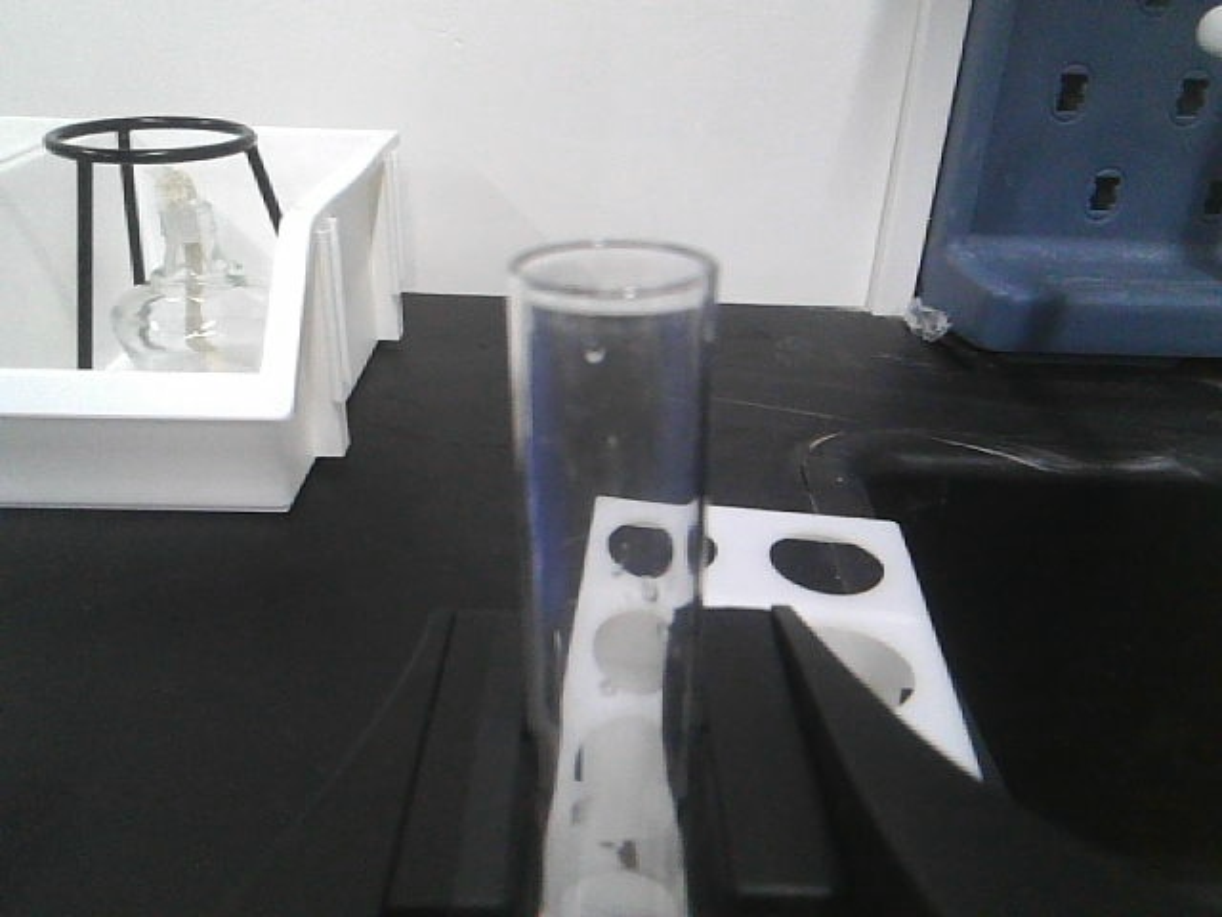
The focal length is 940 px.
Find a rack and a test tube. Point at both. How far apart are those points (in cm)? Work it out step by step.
Rack: pixel (736, 526), depth ≈ 25.5 cm
Test tube: pixel (611, 423), depth ≈ 8.7 cm
Gap in the image plane ≈ 4.3 cm
Depth gap = 25.5 - 8.7 = 16.8 cm
Distance = sqrt(gap in the image plane^2 + depth gap^2) = sqrt(4.3^2 + 16.8^2) = 17.3 cm
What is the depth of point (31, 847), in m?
0.242
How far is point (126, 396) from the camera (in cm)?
33.7
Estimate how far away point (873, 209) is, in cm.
59.7
